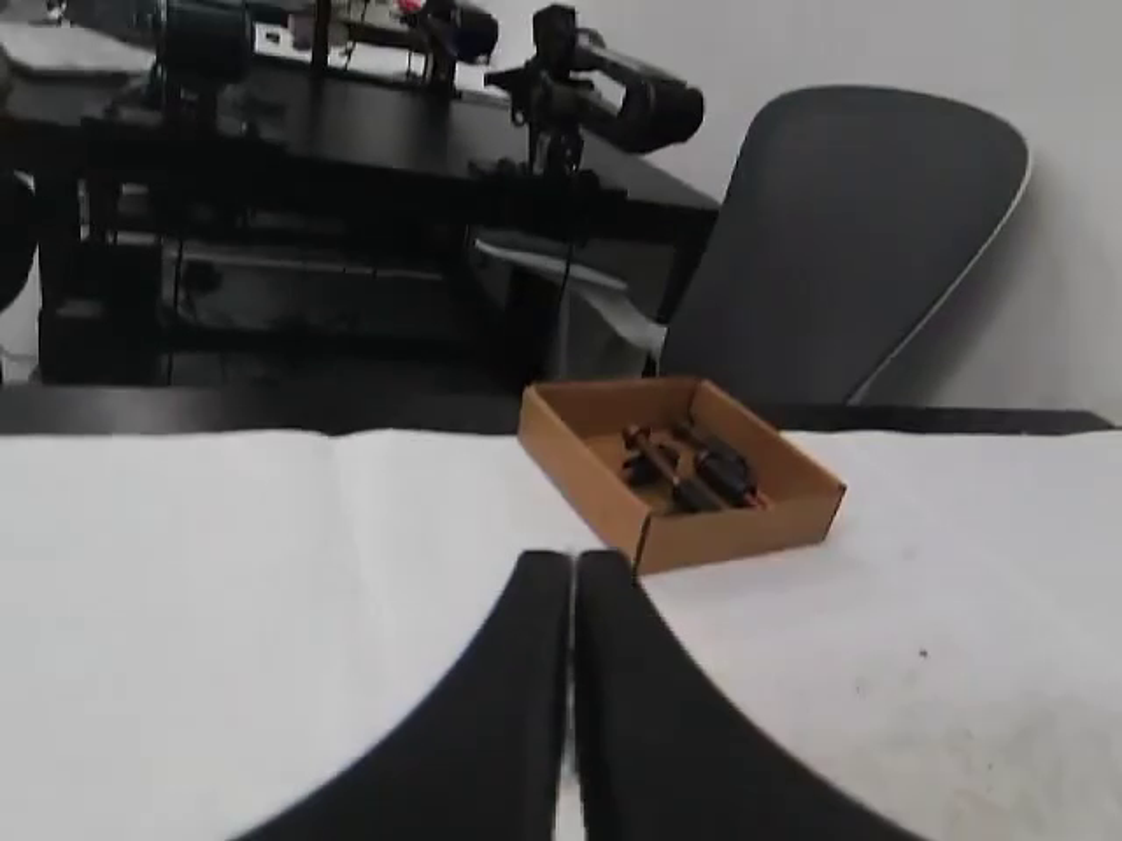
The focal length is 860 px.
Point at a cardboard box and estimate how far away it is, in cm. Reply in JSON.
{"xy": [644, 521], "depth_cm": 45.6}
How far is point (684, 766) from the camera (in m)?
0.068
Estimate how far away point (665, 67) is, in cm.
164.5
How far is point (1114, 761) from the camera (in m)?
0.411
